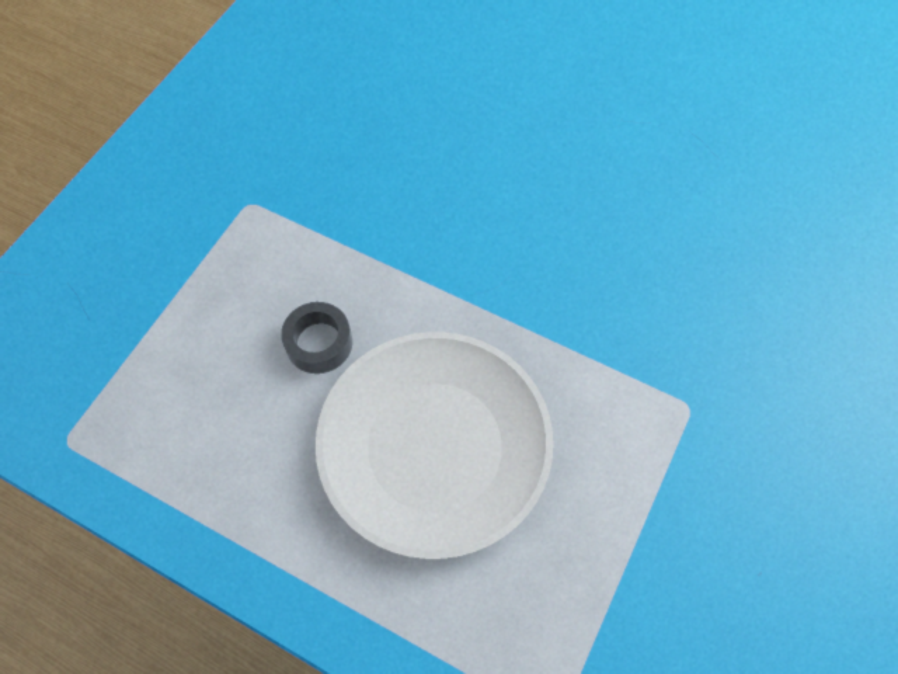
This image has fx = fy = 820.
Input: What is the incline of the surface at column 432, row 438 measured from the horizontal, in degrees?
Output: 0°.
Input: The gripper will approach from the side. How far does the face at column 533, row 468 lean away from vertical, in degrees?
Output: 56°.
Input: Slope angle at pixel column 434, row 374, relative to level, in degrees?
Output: 24°.
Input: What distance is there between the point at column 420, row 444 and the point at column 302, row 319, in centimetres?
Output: 12.4 centimeters.
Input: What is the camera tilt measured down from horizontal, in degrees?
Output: 64°.
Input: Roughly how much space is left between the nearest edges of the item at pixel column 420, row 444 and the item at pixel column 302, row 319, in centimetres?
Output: 1.3 centimeters.
